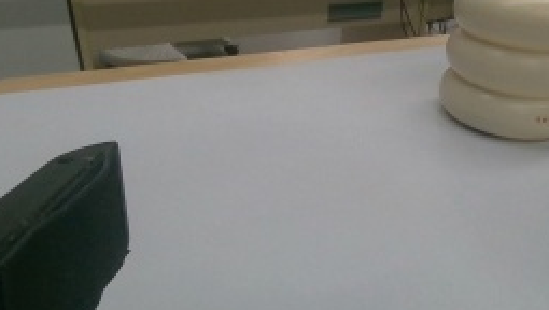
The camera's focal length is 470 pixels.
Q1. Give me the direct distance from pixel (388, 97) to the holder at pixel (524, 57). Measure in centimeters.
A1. 11.4 centimeters

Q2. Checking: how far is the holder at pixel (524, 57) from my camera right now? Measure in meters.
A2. Maybe 0.292 meters.

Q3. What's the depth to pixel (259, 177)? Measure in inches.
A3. About 11.1 inches.

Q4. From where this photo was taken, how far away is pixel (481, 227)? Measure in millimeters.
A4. I'd say 242 millimeters.

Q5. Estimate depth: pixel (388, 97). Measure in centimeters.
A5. 38.3 centimeters from the camera.

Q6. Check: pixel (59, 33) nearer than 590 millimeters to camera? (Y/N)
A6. N

